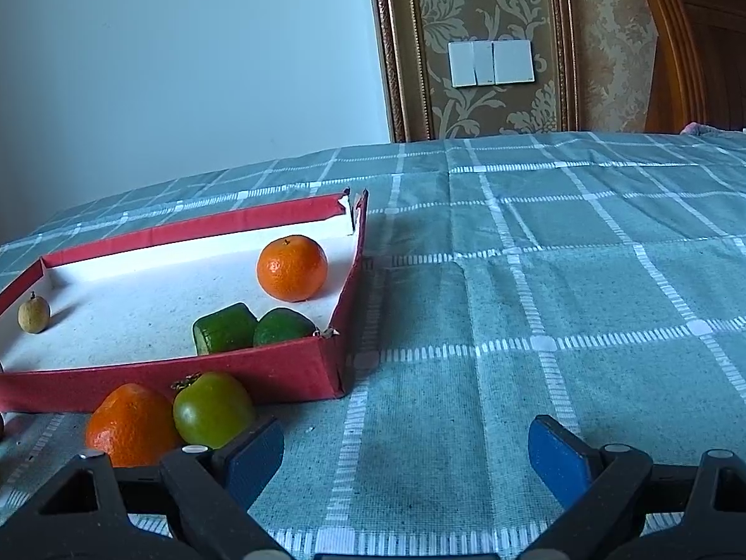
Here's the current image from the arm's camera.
Which would be less likely to stick out past the edges of a small coaster if placed on it, the orange at (290, 263) or the light switch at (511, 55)?
Answer: the orange
In the camera image, which one lacks the other on its left side: the orange at (290, 263) or the light switch?
Answer: the orange
Comparing the light switch with the orange at (290, 263), is it an error to call the light switch the larger one?
Answer: no
Is it accurate to tell a viewer of this photo that the orange at (290, 263) sits on the left side of the light switch?
Answer: yes
If this photo were flipped horizontally, which side of the green tomato at (213, 409) would the small brown fruit at (33, 312) appear on, right or left?
Answer: right
Which of the light switch or the small brown fruit at (33, 312) survives longer if the picture is cropped upward from its bottom?
Answer: the light switch
